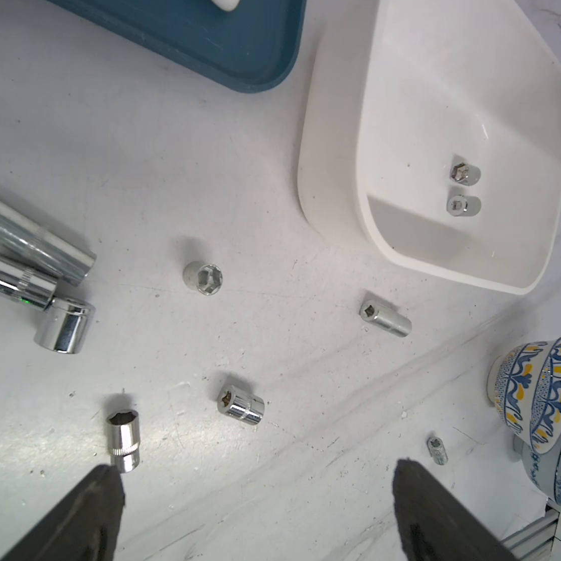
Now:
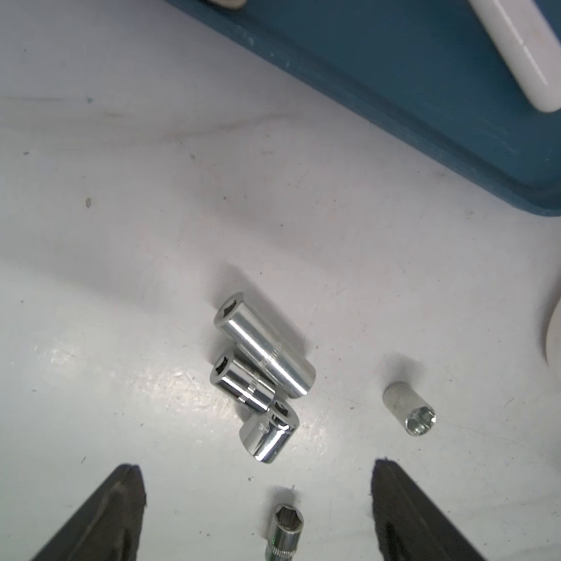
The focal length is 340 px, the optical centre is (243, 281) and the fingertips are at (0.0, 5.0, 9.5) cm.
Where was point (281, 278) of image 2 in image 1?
[36, 174]
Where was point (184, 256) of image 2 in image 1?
out of view
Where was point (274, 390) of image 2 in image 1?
[55, 281]
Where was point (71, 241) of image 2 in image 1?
out of view
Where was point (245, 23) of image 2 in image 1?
out of view
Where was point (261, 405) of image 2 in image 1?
[41, 298]
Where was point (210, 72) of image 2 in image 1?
out of view
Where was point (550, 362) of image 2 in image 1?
[311, 223]
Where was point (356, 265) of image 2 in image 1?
[112, 156]
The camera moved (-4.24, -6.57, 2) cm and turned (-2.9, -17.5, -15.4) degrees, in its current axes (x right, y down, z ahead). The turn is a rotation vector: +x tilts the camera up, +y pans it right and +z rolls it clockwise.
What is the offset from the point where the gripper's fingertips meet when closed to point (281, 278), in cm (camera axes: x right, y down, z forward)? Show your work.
Same point in image 1: (36, 174)
Lens distortion: small
With the camera's turn undone = (36, 174) rotated by (2.9, 17.5, 15.4) degrees = (189, 134)
Disparity in y = 134 - 278 = -144 px
Pixels from centre = 134 - 281 = -147 px
Depth = (focal length × move down - pixels from centre × move ahead) / disparity = (340 × (-6.57) - (-147) × 2) / (-144) = (-2233.8 - (-294)) / (-144) = -1939.8 / (-144) = 13.5 cm
Right of the camera = (x - centre x) × depth / focal length = (281 - 243) × 13.5 / 340 = 1.5 cm
Down from the camera = (y - centre y) × depth / focal length = (278 - 281) × 13.5 / 340 = -0.1 cm
From the fingertips = (right, down, depth) - fingertips = (1.5, -0.1, 13.5) - (0.0, 5.0, 9.5) = (1.5, -5.1, 4.0) cm
Would the fingertips close on that exact spot? no
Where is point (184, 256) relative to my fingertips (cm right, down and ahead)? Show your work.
Same point in image 1: out of view, so can't triangulate
Depth ≈ 13.3 cm
Right of the camera = (x - centre x) × depth / focal length = (184 - 243) × 13.3 / 340 = -2.3 cm
Down from the camera = (y - centre y) × depth / focal length = (256 - 281) × 13.3 / 340 = -1.0 cm
From the fingertips = (right, down, depth) - fingertips = (-2.3, -1.0, 13.3) - (0.0, 5.0, 9.5) = (-2.3, -6.0, 3.8) cm
Would the fingertips close on that exact spot? no
